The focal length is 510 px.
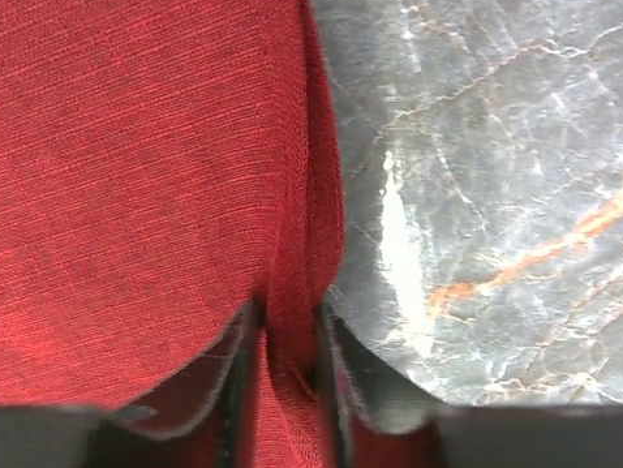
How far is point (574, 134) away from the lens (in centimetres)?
13.4

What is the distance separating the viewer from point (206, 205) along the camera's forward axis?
0.452ft

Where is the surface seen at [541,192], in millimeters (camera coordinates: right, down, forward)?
(62, -11, 139)

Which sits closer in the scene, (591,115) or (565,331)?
(591,115)

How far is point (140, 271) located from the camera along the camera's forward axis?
0.14 metres

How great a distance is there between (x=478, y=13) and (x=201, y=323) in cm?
11.2

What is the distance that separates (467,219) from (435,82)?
0.04m

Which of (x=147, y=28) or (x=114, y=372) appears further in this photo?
(x=114, y=372)

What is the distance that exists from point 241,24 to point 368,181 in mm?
51

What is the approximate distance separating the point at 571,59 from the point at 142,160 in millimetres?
112

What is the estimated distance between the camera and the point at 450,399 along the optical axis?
163 mm

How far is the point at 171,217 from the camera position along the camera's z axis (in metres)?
0.14

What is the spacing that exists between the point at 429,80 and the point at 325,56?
27mm

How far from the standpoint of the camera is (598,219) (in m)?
0.14

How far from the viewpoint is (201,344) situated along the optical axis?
0.507ft

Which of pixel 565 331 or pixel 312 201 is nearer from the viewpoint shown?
pixel 312 201

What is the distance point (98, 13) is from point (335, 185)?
7.2 cm

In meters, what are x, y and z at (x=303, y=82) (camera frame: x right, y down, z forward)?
(-0.002, -0.036, 0.123)

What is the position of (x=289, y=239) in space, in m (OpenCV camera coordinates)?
(-0.006, 0.001, 0.135)

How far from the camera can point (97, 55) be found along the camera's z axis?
0.12m

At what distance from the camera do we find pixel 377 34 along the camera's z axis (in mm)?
126
